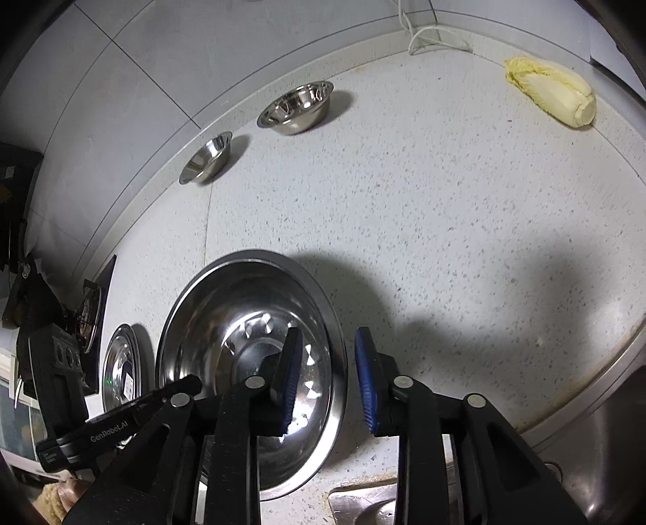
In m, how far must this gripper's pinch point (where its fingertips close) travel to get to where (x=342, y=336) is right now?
0.010

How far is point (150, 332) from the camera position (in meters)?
0.293

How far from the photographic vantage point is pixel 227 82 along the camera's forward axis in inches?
13.94

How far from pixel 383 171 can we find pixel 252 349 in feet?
0.676

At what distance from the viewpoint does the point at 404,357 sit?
0.149m

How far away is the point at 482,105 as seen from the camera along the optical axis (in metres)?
0.205

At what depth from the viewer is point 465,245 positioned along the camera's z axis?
0.160 m

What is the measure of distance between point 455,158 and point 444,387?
0.661 feet

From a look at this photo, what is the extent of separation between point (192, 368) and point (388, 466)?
0.181 meters

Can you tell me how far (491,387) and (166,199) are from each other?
636 mm

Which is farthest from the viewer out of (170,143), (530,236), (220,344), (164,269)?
(170,143)

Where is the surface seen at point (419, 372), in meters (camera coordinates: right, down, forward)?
(0.063, 0.064, 0.140)

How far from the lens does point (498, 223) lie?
15.4 cm

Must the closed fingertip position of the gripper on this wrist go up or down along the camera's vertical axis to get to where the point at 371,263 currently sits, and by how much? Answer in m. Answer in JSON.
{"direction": "up", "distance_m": 0.045}

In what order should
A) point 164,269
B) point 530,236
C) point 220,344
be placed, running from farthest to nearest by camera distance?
point 164,269, point 220,344, point 530,236

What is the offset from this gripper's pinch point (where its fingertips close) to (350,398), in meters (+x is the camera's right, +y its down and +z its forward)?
(0.018, 0.048, 0.021)

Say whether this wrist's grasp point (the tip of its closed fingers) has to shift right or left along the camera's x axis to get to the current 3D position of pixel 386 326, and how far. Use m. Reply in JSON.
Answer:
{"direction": "right", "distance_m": 0.043}

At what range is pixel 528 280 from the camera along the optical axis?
12.8cm

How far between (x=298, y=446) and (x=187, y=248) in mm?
305

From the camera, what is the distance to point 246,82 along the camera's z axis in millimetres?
367

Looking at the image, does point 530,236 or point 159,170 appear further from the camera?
point 159,170

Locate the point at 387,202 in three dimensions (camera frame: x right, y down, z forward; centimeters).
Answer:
(5.8, -6.3, 20.5)

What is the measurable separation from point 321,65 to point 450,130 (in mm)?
331

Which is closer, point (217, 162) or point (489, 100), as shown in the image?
point (489, 100)

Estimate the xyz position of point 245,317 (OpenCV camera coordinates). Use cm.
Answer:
(-6.6, 3.7, 20.0)

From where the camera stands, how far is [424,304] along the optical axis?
0.517ft

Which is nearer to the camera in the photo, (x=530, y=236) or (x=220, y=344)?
(x=530, y=236)
